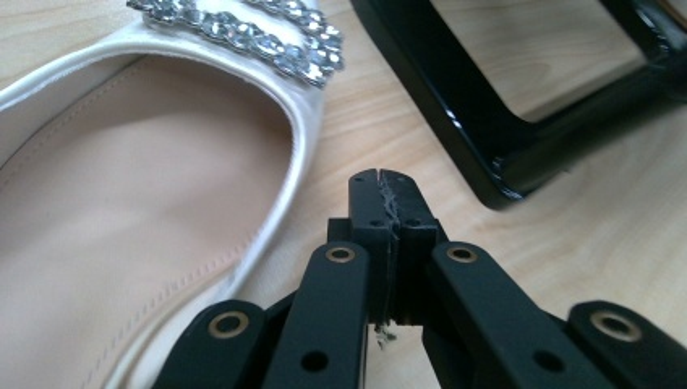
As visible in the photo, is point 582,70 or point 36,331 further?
point 582,70

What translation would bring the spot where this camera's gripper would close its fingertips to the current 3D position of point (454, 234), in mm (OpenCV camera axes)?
(37, 15, 36)

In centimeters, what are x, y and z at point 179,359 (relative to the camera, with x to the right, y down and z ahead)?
(-2.5, 2.4, 5.2)

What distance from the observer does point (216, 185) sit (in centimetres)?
12.2

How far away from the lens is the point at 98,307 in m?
0.098

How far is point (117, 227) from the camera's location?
0.352ft

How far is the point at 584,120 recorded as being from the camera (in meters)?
0.118

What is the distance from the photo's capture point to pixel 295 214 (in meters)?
0.128

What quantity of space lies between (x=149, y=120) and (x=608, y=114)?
0.502 feet

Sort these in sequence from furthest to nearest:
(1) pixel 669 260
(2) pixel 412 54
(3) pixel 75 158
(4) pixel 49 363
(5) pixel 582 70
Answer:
(5) pixel 582 70 → (1) pixel 669 260 → (2) pixel 412 54 → (3) pixel 75 158 → (4) pixel 49 363

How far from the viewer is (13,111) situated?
0.349ft

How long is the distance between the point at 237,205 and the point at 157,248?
2.8 cm

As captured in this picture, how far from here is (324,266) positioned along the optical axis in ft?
0.233

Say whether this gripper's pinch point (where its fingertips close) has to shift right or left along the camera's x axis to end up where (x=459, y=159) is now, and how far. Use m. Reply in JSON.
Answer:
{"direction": "right", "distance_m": 0.043}

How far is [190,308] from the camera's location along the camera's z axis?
10.5cm

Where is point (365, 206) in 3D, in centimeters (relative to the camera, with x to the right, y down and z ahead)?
(0.5, 0.3, 9.0)

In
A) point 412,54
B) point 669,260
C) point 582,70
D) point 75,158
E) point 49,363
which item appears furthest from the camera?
point 582,70

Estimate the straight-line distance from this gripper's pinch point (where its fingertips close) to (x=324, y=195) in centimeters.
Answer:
2.9

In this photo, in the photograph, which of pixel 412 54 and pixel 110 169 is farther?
pixel 412 54

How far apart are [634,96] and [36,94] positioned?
0.603 feet

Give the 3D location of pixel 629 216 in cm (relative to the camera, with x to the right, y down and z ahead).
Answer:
(15.8, 1.2, 19.2)

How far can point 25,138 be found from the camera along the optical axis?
108mm

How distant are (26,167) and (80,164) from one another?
0.013 m

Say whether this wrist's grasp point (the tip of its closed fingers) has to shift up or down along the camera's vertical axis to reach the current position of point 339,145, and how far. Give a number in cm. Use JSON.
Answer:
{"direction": "up", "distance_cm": 2.2}

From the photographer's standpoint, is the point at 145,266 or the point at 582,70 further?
the point at 582,70

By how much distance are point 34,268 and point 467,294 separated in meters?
0.113

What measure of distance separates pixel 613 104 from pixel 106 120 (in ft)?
0.542
